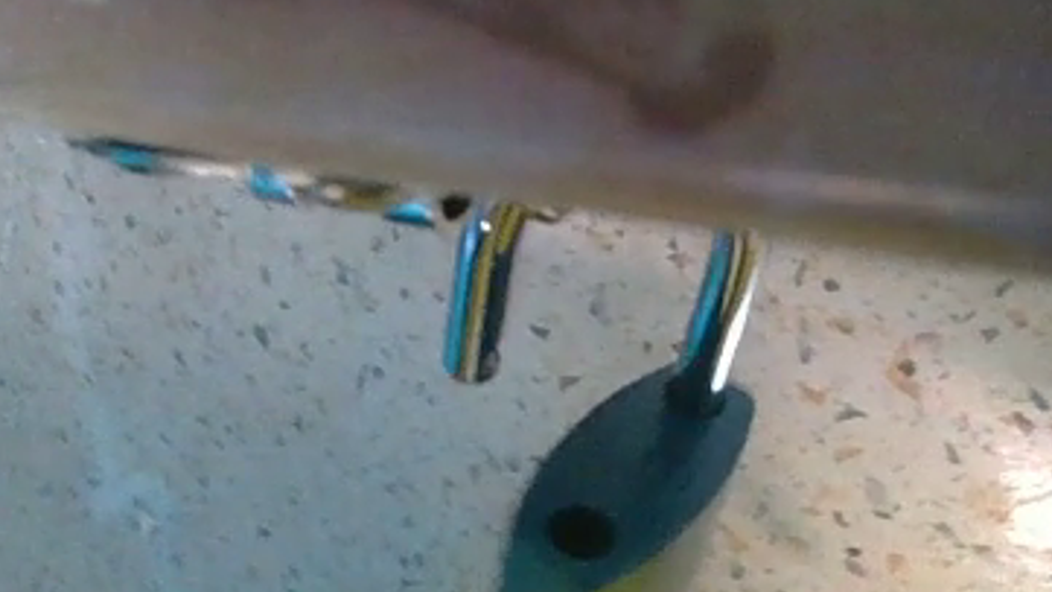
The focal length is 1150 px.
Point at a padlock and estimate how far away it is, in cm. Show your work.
Position in the image: (613, 514)
Opposite edges: (534, 478), (702, 537)
Apparent span = sqrt((702 - 534)**2 + (537 - 478)**2) = 178 px
True span ~ 1.1 cm
Depth = focal length * true span / apparent span = 1150 * 1.1 / 178 = 7.1 cm
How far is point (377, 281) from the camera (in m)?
0.171
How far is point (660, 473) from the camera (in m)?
0.070
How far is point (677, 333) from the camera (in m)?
0.140
